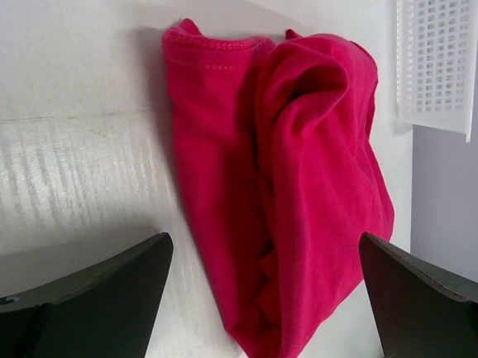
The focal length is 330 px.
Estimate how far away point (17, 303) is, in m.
0.07
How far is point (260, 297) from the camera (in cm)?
20.2
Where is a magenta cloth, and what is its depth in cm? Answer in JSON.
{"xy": [282, 186], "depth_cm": 15.5}
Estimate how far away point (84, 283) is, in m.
0.09
